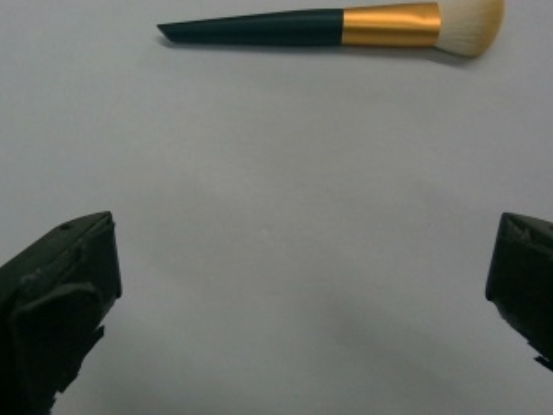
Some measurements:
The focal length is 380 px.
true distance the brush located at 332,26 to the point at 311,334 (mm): 146
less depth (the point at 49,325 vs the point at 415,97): point at 49,325
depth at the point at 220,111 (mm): 186
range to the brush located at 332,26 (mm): 187
